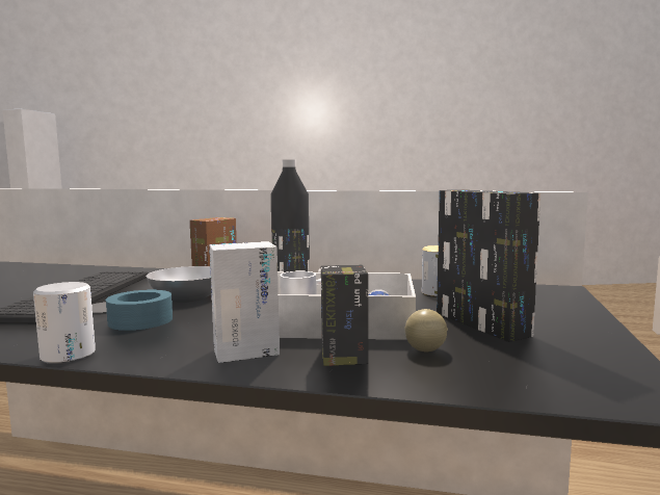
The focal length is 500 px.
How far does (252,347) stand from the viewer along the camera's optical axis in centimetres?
76.6

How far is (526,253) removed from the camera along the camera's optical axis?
2.644 ft

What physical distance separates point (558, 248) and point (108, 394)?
1.510 m

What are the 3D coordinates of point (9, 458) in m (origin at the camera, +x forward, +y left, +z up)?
(1.734, 1.064, -0.703)

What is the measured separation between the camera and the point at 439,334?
29.54 inches

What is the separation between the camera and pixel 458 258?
0.918 meters

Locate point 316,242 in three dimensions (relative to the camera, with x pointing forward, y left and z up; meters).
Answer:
(1.460, 0.038, 0.013)

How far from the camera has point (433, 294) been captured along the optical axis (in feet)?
3.673

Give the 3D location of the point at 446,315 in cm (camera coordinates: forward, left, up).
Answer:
(96.4, -22.9, -13.4)

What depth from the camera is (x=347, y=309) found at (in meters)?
0.721

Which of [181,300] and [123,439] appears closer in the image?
[181,300]

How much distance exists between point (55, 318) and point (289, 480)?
3.420 ft

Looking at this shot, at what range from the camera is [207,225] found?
4.256 feet

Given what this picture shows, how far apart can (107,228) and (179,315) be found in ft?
2.548

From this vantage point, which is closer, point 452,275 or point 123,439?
point 452,275

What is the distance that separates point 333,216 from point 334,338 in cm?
74.2

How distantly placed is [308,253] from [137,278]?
0.482 metres

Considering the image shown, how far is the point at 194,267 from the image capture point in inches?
48.37

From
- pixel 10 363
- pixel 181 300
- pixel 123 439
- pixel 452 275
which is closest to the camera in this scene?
pixel 10 363

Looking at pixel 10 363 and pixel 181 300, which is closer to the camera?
pixel 10 363

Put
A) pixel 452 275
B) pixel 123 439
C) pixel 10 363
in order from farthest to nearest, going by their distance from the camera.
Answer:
pixel 123 439, pixel 452 275, pixel 10 363

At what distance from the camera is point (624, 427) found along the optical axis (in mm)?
547

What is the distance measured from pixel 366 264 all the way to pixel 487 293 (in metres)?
0.602
